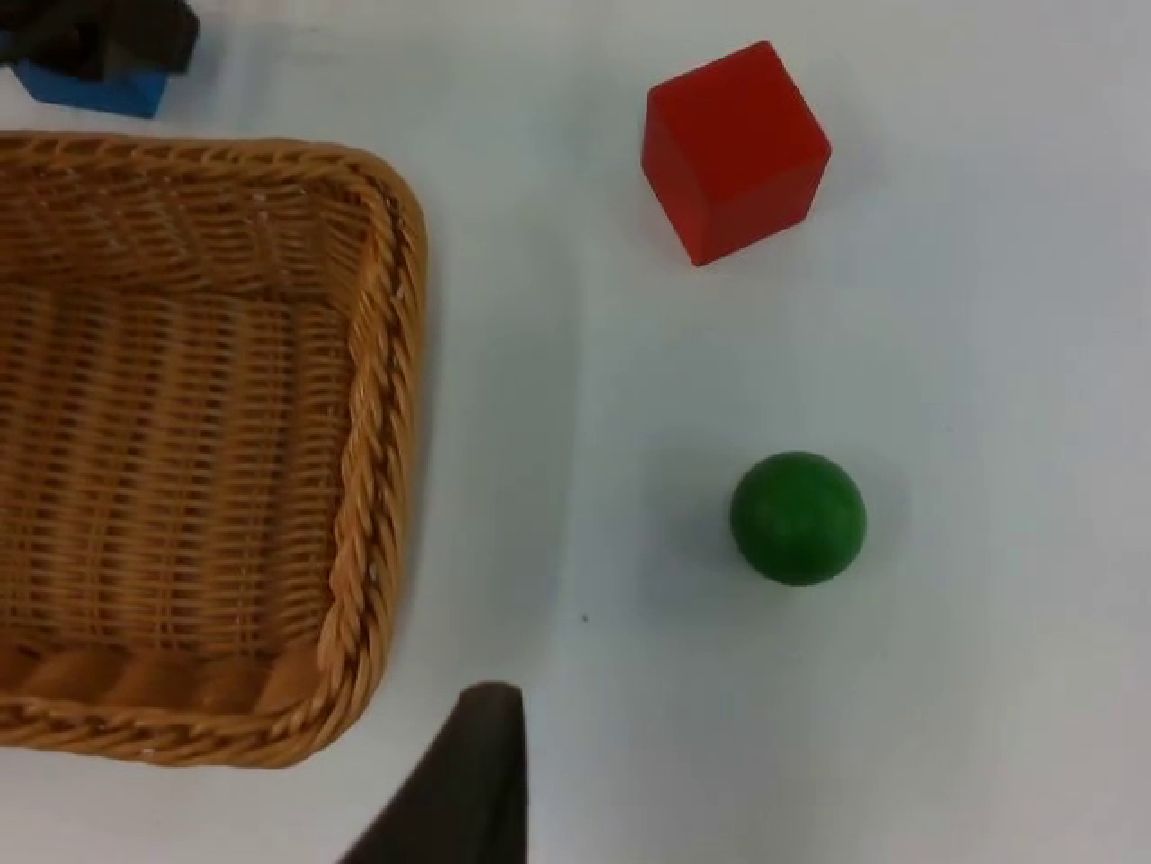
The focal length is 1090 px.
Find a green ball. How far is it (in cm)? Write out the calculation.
Position in the image: (799, 519)
Edges: (729, 519), (865, 519)
Size in the image = 865 − 729 = 136 px
Actual size ≈ 4.3 cm
Distance from the camera = focal length × actual size / size in the image = 1090 × 4.3 / 136 = 34.5 cm
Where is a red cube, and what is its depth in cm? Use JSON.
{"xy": [736, 150], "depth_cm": 37.6}
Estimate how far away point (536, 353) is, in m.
0.405
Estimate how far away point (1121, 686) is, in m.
0.367
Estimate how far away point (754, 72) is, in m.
0.387
